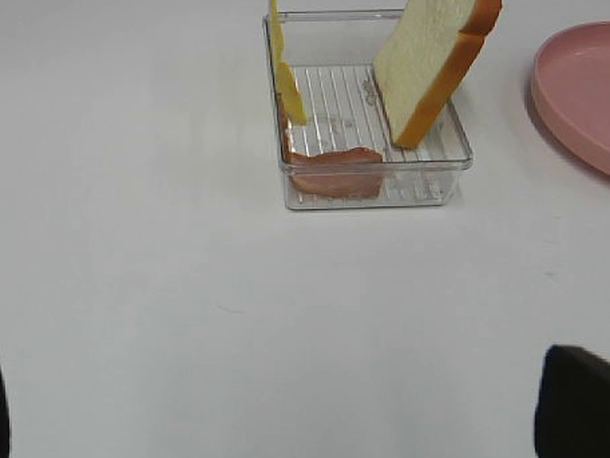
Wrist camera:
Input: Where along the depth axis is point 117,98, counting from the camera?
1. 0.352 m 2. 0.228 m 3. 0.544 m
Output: 3
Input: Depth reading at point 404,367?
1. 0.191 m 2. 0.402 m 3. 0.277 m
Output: 2
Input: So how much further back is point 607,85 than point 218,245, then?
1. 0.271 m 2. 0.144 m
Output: 2
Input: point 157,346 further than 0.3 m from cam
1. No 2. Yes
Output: 2
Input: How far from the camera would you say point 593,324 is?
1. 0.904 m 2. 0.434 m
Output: 2
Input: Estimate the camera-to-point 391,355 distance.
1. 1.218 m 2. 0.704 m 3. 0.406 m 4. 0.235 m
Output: 3
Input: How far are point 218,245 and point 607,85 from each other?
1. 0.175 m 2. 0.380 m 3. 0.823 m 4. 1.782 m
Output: 2
